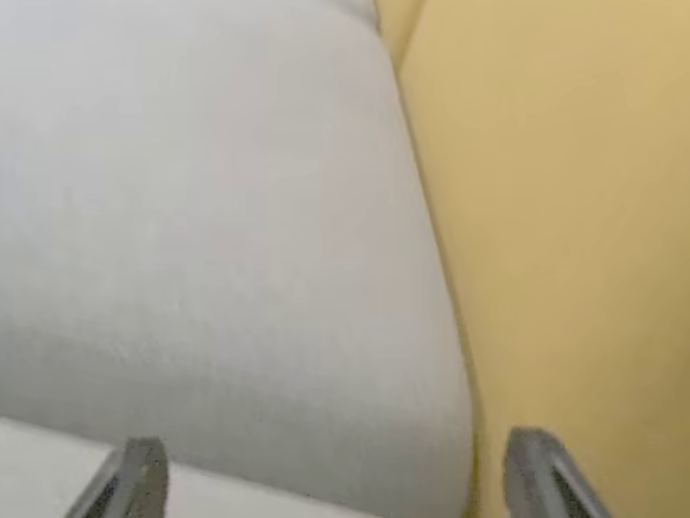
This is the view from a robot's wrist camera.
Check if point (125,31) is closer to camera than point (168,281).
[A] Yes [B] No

B

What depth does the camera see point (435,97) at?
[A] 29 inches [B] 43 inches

B

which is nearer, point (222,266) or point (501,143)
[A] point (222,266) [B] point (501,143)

A

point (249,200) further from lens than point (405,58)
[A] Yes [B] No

B

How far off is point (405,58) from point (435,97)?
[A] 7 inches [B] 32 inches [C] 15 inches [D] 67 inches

C

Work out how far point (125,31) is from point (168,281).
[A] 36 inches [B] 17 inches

B

